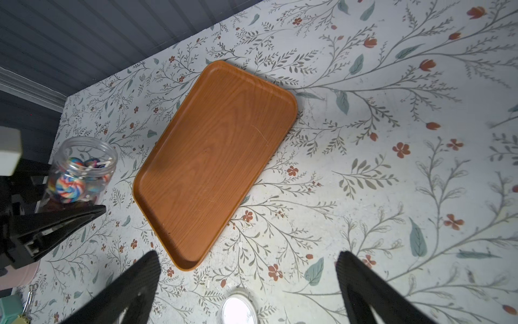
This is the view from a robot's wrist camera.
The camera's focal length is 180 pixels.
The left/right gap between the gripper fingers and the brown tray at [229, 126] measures 0.04 m to the left.
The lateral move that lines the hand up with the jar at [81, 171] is 0.18 m to the left.
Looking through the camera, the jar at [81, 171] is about 0.20 m away.
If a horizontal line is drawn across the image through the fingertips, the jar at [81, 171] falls above it.
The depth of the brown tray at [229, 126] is 0.32 m.
